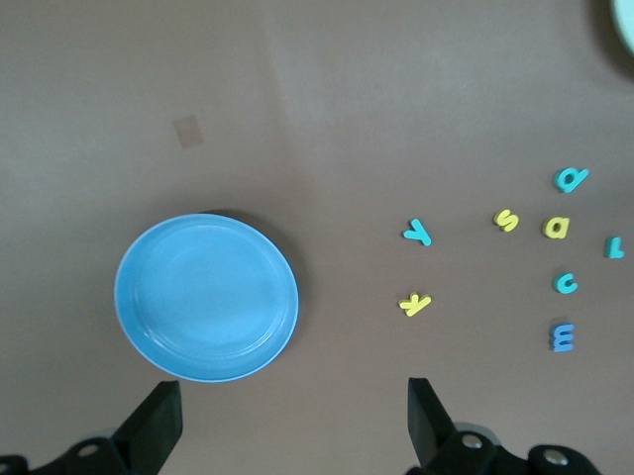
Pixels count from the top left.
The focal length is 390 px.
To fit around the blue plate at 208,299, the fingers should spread 19.7 centimetres.
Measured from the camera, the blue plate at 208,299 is 43.7 centimetres away.
